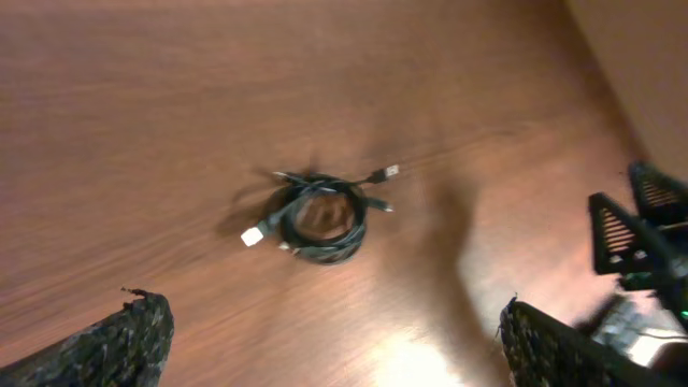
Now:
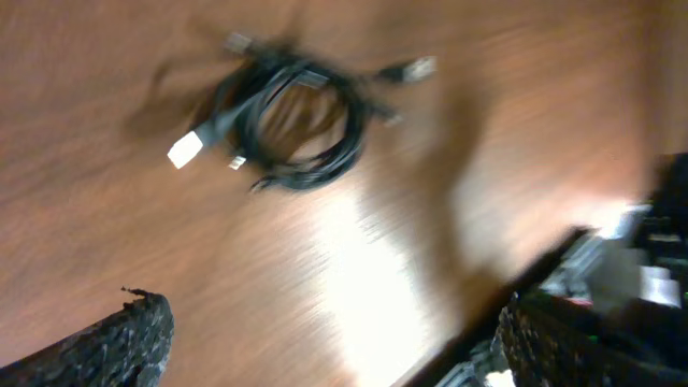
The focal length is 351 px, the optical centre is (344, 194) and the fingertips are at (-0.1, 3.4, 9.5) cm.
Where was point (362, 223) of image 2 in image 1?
[383, 290]
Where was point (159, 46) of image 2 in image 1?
[236, 183]
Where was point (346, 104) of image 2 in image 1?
[352, 204]
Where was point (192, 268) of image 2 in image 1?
[255, 324]
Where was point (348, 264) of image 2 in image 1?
[377, 325]
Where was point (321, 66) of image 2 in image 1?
[332, 183]
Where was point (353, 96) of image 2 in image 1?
[353, 196]
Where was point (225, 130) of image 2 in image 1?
[275, 225]
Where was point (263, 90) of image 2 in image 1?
[297, 199]
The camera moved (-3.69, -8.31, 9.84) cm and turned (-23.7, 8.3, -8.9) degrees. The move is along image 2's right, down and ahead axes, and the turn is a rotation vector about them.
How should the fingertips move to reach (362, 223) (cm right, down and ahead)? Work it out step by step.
In image 1: (383, 290)
Lens distortion: small
Without the rotation = (383, 290) rotated by (23.7, -8.3, 8.9) degrees = (327, 143)
Disparity in y = 143 - 223 = -80 px
Pixels from centre = 143 - 194 = -51 px
Depth = (focal length * move down - pixels from centre * move ahead) / disparity = (351 * (-8.31) - (-51) * 9.84) / (-80) = (-2916.81 - (-501.84)) / (-80) = -2414.97 / (-80) = 30.2 cm
Right of the camera = (x - centre x) * depth / focal length = (362 - 344) * 30.2 / 351 = 1.5 cm
Down from the camera = (y - centre y) * depth / focal length = (223 - 194) * 30.2 / 351 = 2.5 cm
From the fingertips = (right, down, depth) - fingertips = (1.5, 2.5, 30.2) - (-0.1, 3.4, 9.5) = (1.6, -0.9, 20.7) cm
If I closed now, would that point be between the fingertips? no
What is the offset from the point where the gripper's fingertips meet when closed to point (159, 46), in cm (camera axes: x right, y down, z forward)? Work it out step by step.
In image 1: (236, 183)
Lens distortion: small
Without the rotation = (236, 183) rotated by (23.7, -8.3, 8.9) degrees = (176, -4)
Disparity in y = -4 - 46 = -50 px
Pixels from centre = -4 - 194 = -198 px
Depth = (focal length * move down - pixels from centre * move ahead) / disparity = (351 * (-8.31) - (-198) * 9.84) / (-50) = (-2916.81 - (-1948.32)) / (-50) = -968.49 / (-50) = 19.4 cm
Right of the camera ~ -10.4 cm
Down from the camera ~ -8.3 cm
From the fingertips = (right, down, depth) - fingertips = (-10.4, -8.3, 19.4) - (-0.1, 3.4, 9.5) = (-10.3, -11.7, 9.9) cm
If I closed now, would that point be between the fingertips? no
